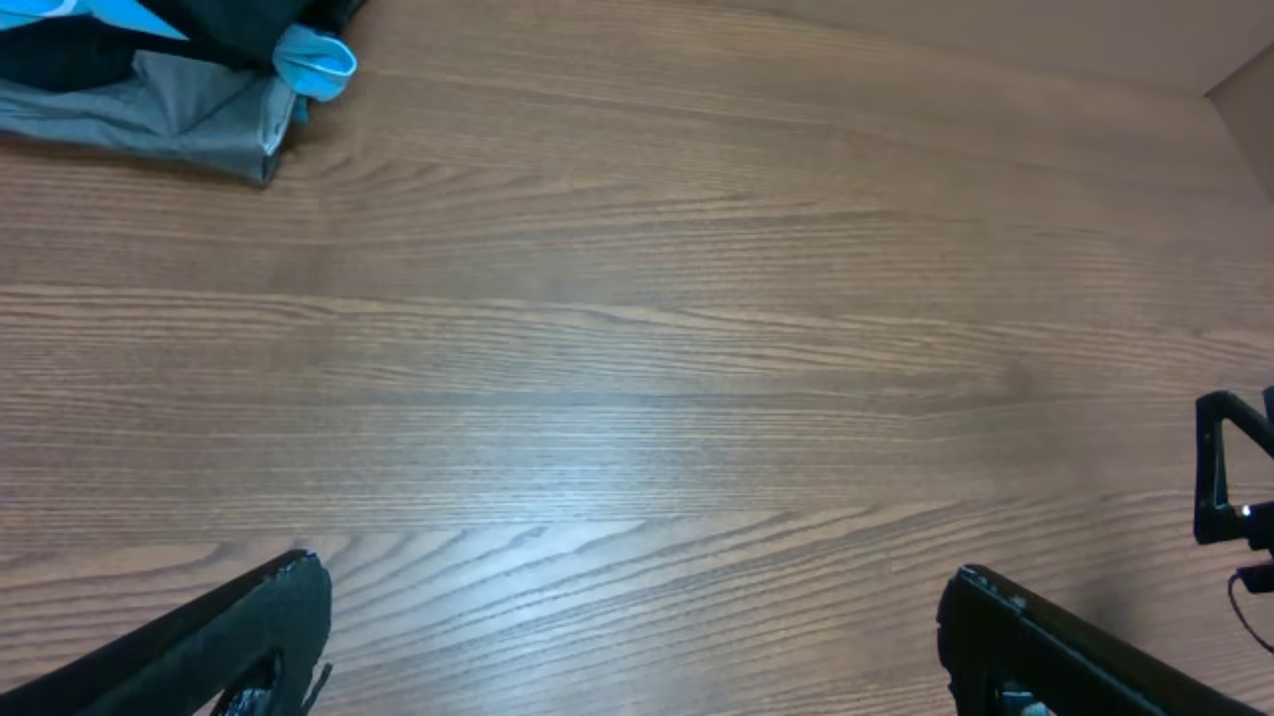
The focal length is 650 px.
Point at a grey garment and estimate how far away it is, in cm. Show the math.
Pixel: (196, 112)
Edges: (136, 151), (156, 54)
Span in pixels = √((156 - 136)² + (151 - 54)²) = 99 px
Actual span ≈ 6.2 cm
Distance = focal length · actual span / span in pixels = 650 · 6.2 / 99 = 40.7 cm
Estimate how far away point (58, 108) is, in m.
0.397
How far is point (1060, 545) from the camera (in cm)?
52.3
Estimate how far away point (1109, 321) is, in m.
0.651
